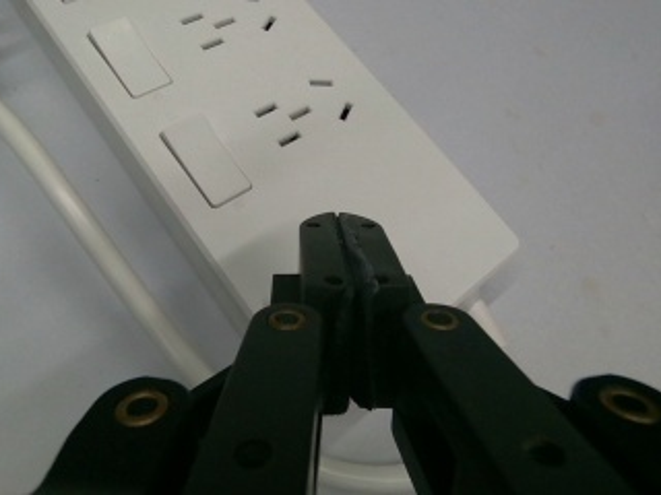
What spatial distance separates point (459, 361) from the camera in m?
0.066

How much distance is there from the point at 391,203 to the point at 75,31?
0.374 feet

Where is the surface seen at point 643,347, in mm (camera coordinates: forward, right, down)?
(172, 116, 37)

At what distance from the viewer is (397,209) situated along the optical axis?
0.447ft

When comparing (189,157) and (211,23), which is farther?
(211,23)

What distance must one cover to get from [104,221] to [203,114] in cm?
4.8

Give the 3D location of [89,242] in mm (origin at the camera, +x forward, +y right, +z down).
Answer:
(112, -62, -1)

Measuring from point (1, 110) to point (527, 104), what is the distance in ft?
0.664

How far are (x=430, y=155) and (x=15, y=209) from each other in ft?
0.440

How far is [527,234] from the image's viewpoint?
0.178 m

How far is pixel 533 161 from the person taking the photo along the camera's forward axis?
0.636 ft

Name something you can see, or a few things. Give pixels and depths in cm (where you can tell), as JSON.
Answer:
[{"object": "cable", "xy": [63, 194]}, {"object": "power strip", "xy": [281, 133], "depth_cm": 13.9}]

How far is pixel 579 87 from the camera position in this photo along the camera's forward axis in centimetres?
22.0

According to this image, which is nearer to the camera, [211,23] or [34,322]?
[34,322]

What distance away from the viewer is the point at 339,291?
3.15 inches

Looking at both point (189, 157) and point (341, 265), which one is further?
point (189, 157)

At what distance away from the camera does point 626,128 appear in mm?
218

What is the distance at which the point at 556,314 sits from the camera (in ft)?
0.549
